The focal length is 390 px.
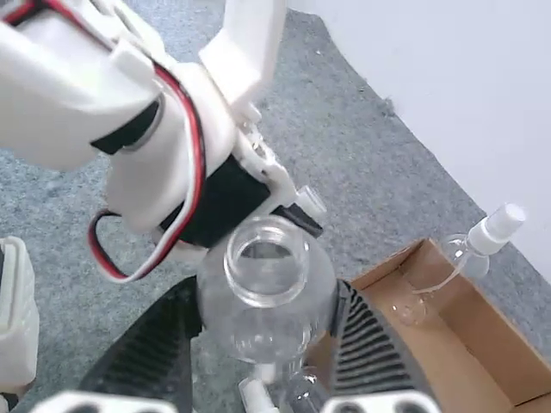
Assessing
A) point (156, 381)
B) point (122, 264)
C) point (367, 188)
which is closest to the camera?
point (156, 381)

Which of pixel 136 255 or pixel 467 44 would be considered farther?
pixel 467 44

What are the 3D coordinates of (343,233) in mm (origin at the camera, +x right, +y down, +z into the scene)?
(62, 28, 406)

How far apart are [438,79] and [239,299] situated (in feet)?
1.658

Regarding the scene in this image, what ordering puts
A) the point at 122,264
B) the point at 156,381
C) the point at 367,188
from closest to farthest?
the point at 156,381
the point at 122,264
the point at 367,188

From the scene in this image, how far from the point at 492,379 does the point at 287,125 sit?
35.4cm

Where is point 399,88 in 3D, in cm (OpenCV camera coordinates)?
(17.2, -17.6, 57.7)

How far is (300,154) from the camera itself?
0.467 m

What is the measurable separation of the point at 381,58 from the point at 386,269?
35.6 cm

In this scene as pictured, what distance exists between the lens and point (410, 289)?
40.0cm

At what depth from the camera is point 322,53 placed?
64.1cm

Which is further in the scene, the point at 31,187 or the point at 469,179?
the point at 469,179

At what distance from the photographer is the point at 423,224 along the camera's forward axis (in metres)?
0.460

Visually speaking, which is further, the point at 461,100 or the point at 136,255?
the point at 461,100

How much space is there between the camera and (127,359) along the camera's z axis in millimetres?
87

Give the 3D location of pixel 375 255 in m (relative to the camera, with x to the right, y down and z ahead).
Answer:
(0.096, 0.051, 0.405)

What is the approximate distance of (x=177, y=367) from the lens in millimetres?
91

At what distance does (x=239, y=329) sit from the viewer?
0.119 m

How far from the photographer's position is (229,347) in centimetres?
12.2

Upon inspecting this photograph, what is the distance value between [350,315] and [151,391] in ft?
0.170

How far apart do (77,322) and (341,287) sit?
0.809 ft

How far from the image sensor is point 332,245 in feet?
1.291

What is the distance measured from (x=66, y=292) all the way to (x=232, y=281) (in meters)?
0.244
